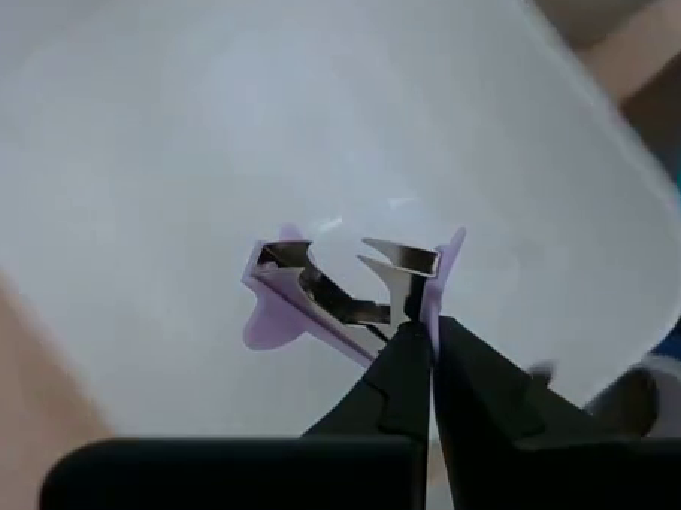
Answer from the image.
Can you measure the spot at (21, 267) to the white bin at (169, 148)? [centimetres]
~6.7 cm
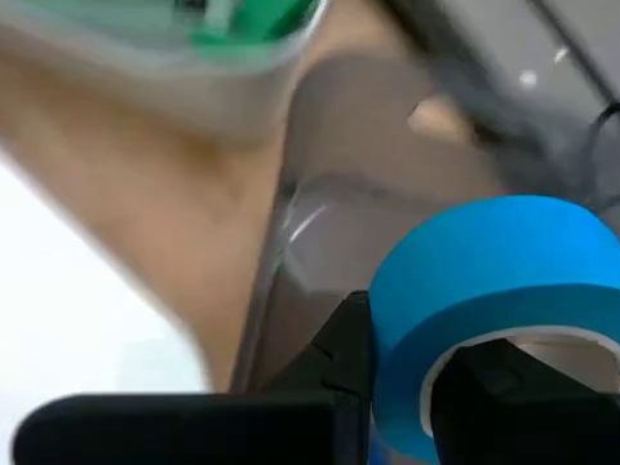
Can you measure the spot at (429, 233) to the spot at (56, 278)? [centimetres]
~14.6 cm
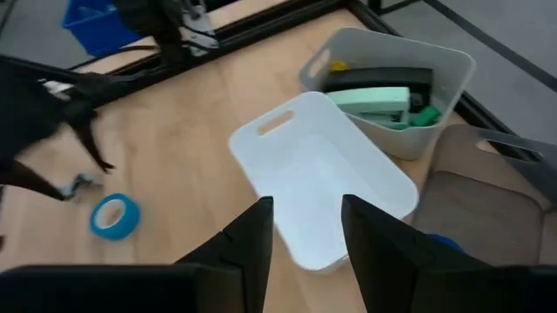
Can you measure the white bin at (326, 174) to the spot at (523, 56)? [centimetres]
~184.8 cm
